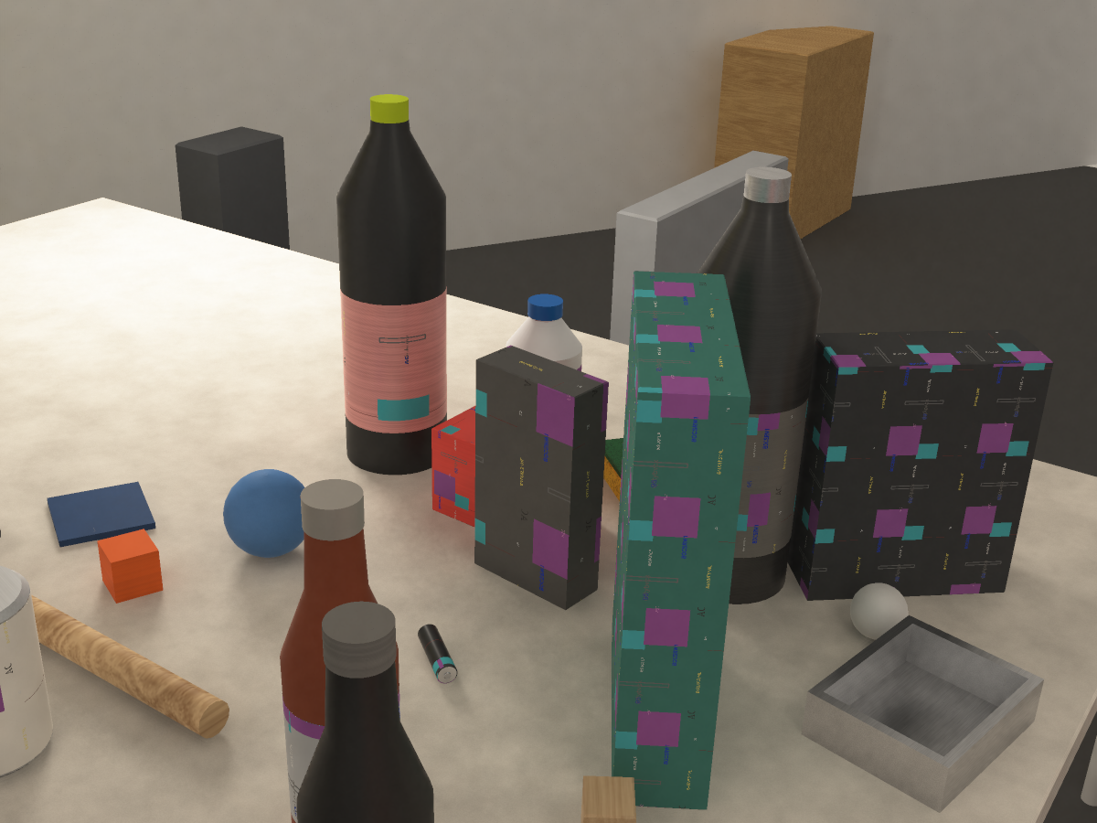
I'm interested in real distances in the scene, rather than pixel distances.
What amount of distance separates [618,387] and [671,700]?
0.595 metres

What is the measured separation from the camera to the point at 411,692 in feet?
2.867

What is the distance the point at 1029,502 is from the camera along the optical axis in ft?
3.704

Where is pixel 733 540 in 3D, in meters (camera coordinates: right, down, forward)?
(0.097, 0.068, 0.702)

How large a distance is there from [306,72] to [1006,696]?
2.953 m

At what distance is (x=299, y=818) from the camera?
1.890 ft

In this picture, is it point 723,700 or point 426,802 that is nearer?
point 426,802

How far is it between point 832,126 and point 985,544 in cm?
321.8

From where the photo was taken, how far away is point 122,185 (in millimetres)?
3364

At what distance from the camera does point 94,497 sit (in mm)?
1080

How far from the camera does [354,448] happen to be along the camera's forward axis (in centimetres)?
114.5

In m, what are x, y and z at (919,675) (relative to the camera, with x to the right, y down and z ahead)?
(0.251, 0.178, 0.902)

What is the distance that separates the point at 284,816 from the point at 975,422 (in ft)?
1.741

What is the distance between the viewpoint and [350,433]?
114.4 centimetres

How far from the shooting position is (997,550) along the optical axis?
98.4 centimetres

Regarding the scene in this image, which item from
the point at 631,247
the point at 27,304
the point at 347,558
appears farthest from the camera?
the point at 631,247

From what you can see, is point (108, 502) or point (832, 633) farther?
point (108, 502)
